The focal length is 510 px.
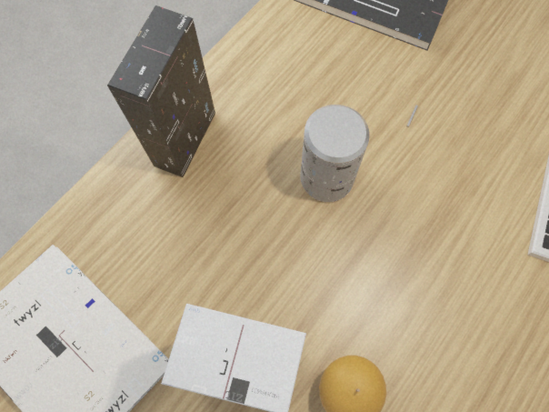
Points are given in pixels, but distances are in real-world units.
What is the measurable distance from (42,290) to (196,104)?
0.264m

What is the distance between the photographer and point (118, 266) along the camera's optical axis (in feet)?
1.929

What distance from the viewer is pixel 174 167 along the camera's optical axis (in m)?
0.600

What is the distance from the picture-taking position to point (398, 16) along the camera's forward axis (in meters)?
0.682

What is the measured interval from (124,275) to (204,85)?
0.232m

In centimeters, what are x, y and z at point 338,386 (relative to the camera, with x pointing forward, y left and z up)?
(48.5, -6.2, -17.4)

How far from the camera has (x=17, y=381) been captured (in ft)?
1.761

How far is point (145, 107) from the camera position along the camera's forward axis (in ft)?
1.549

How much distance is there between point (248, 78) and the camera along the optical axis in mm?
669

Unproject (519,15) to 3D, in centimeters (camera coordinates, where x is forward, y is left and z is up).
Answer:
(70.1, -34.7, 26.9)

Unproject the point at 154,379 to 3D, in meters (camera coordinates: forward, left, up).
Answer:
(0.535, 0.124, -0.180)

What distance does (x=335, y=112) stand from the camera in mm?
513

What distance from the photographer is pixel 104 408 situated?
526mm

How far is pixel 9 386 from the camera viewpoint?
1.755 ft
